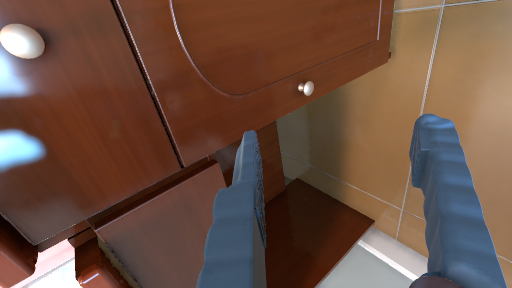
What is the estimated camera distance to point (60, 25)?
0.20 meters

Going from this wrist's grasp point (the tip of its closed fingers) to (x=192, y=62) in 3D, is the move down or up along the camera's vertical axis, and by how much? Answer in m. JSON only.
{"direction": "up", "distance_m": 0.099}

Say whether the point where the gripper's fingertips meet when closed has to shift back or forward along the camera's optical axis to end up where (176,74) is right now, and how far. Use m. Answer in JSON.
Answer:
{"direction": "forward", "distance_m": 0.061}

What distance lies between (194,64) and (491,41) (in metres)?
0.57

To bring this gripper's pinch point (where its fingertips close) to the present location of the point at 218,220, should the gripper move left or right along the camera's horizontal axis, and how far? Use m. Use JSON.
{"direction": "left", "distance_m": 0.022}

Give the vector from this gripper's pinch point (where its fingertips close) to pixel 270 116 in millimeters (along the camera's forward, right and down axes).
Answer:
(172, 21, -48)

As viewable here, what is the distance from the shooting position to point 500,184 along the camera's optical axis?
53.3 centimetres

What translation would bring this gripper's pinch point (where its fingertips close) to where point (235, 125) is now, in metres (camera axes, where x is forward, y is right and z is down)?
(0.134, -0.033, -0.030)

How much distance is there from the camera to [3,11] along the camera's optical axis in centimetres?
17.4

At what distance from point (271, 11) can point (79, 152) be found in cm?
29.1

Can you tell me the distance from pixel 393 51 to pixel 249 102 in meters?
0.47

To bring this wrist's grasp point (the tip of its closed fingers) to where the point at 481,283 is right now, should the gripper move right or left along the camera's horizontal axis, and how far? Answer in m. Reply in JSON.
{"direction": "right", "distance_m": 0.071}

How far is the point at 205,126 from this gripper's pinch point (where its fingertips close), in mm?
129

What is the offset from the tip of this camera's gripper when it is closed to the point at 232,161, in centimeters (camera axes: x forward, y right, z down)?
(67.1, -9.3, 6.4)

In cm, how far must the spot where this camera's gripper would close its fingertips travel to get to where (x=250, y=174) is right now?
6.5

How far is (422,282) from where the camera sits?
79mm

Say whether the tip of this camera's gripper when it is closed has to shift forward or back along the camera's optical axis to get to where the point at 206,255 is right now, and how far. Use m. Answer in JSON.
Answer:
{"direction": "back", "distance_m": 0.107}

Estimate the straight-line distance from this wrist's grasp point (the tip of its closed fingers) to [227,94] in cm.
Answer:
13.5

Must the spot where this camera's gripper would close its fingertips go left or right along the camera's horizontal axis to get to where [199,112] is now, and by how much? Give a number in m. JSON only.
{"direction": "left", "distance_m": 0.077}

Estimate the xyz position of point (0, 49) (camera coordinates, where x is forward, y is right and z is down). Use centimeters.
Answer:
(17.9, -20.0, -7.4)
